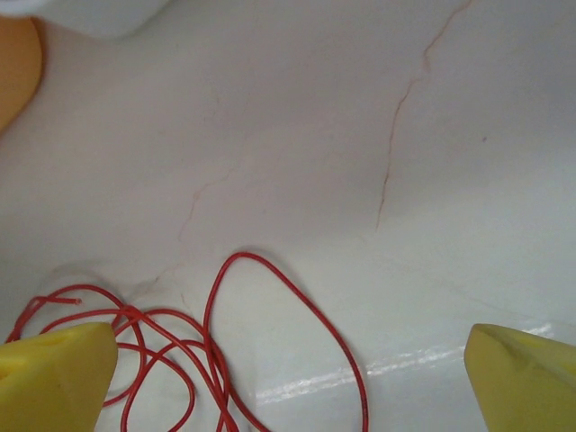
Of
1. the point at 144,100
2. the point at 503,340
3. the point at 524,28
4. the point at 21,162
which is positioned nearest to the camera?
the point at 503,340

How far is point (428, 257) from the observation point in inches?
6.91

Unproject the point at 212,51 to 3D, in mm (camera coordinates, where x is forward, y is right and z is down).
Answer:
(194, -40, -90)

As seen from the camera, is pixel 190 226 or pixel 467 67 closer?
pixel 467 67

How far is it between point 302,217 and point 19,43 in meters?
0.188

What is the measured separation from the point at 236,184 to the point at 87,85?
11.5cm

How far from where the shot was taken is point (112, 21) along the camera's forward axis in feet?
0.590

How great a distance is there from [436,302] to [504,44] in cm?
12.5

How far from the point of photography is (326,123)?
182 millimetres

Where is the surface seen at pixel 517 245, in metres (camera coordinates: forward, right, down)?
(0.165, 0.109, 0.014)

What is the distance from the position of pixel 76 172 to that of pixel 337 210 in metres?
0.168

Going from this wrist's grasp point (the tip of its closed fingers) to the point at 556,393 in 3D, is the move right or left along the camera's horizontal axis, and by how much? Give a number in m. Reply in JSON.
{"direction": "right", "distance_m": 0.048}

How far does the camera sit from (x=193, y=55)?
19.7 centimetres

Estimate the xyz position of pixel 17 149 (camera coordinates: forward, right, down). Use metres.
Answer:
(0.236, -0.181, -0.045)

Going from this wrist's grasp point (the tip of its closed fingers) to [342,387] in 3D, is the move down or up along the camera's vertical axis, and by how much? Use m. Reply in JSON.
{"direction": "down", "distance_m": 0.061}

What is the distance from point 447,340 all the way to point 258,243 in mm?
110

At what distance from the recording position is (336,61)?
178mm

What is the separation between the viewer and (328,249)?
18.8cm

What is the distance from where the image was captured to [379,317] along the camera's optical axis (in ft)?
0.606

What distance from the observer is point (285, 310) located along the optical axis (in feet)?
0.649

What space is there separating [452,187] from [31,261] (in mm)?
271

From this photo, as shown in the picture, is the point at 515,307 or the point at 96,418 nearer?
the point at 96,418

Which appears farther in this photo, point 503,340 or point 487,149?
point 487,149

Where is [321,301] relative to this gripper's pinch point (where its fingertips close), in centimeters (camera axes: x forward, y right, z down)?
(9.8, 1.8, 1.3)

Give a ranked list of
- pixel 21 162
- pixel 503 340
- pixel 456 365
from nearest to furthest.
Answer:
1. pixel 503 340
2. pixel 456 365
3. pixel 21 162

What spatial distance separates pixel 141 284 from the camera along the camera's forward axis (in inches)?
8.69

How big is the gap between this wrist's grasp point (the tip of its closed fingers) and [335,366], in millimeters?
114
